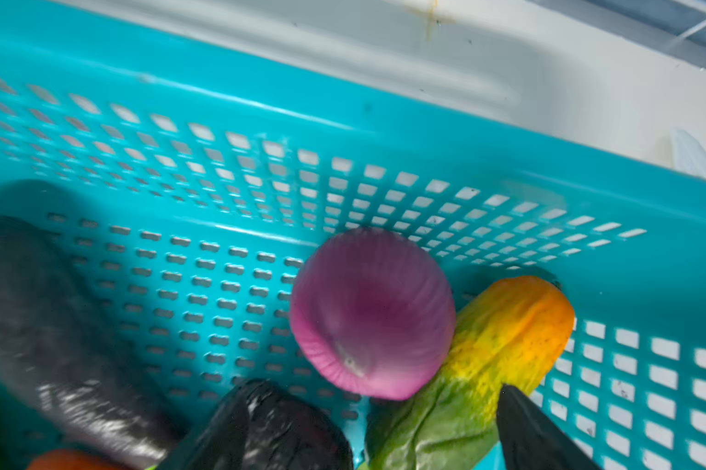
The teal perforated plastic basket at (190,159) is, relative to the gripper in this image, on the left.
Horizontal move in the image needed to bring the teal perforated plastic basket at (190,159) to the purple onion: right.
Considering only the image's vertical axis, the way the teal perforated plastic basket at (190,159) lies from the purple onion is up.
